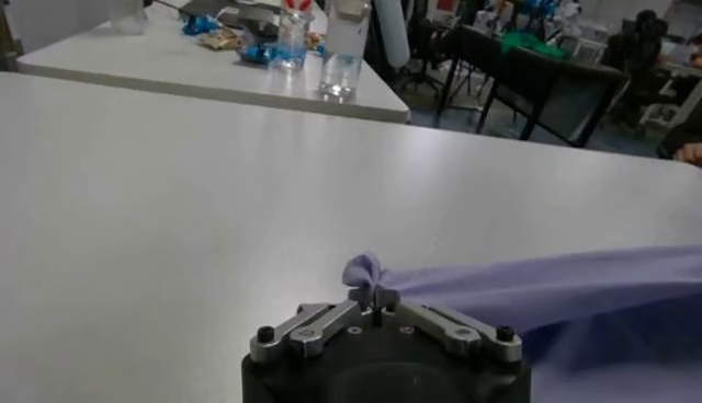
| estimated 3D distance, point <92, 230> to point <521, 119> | 3.91 m |
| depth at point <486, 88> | 4.06 m |
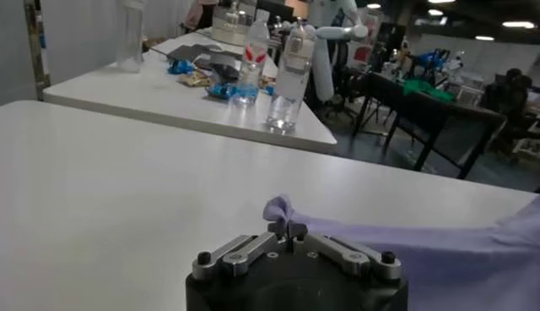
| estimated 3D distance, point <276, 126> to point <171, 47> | 0.88 m |
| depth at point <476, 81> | 6.29 m |
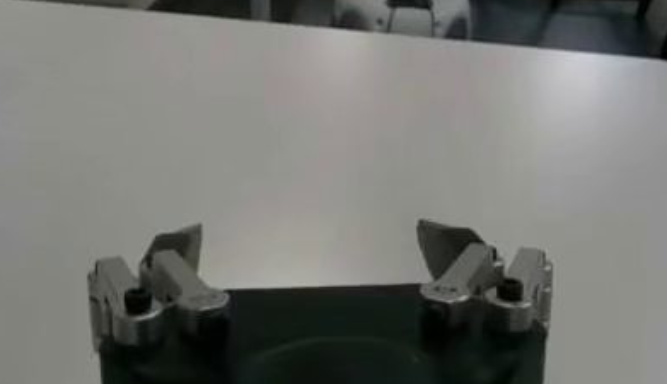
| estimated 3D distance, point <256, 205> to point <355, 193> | 0.06 m |
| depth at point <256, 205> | 0.35 m |
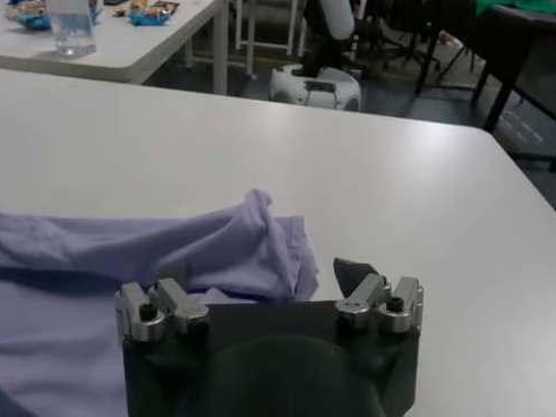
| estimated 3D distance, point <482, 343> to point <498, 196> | 0.22 m |
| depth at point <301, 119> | 0.54 m |
